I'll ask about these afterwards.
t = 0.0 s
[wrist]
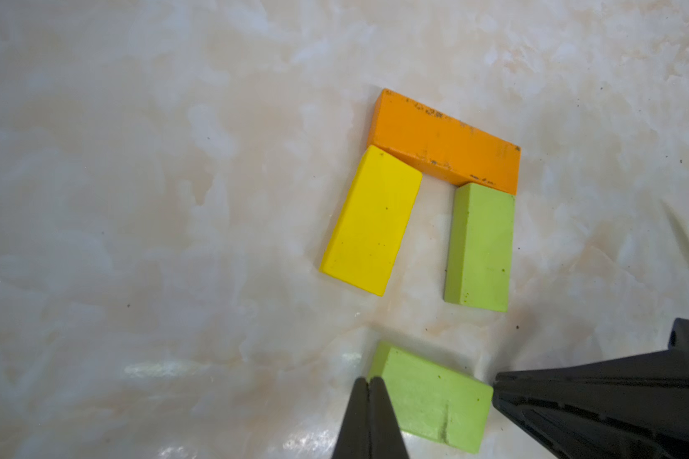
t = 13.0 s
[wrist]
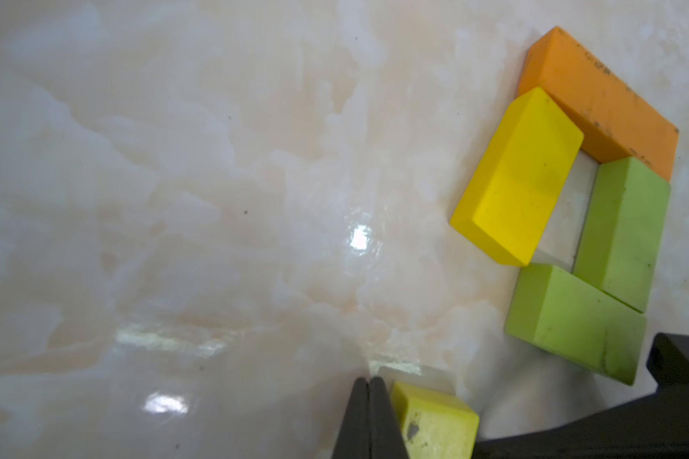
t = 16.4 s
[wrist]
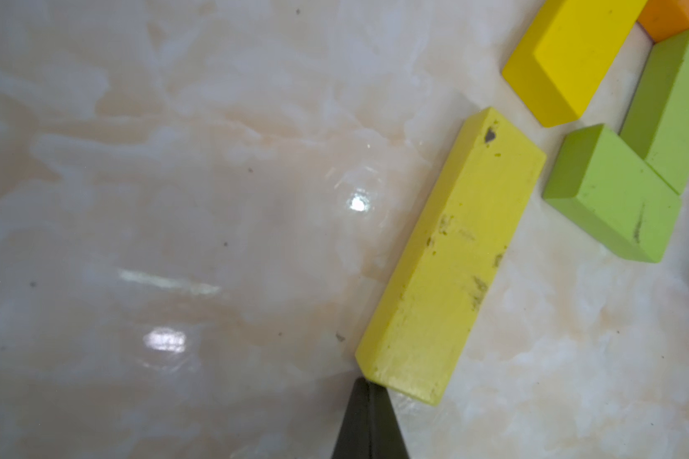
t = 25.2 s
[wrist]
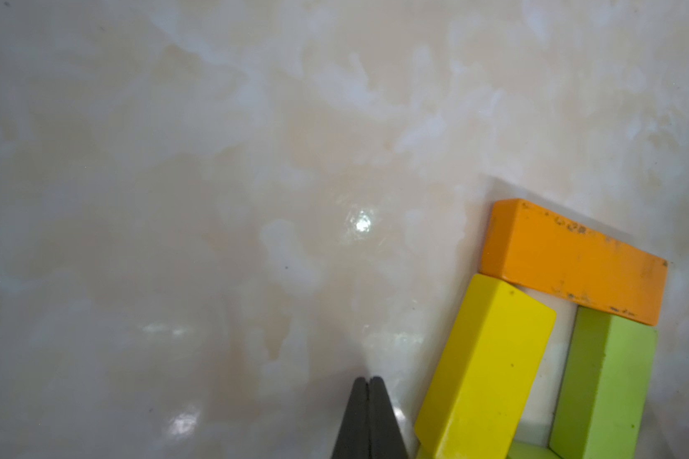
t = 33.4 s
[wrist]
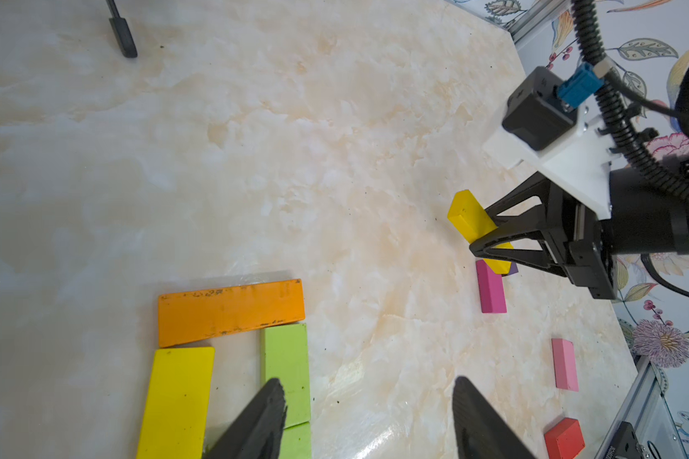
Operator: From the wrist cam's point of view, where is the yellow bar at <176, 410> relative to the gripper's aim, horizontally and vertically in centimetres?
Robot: 10.7 left and 6.1 down
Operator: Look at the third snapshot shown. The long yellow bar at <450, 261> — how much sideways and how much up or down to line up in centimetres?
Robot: 2.5 right and 4.3 up
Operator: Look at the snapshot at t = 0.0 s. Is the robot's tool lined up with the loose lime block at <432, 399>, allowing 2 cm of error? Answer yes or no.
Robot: no
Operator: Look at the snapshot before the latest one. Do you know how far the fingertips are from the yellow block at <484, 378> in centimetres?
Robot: 3.9
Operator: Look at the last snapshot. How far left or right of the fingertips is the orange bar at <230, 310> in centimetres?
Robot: 9.0 left
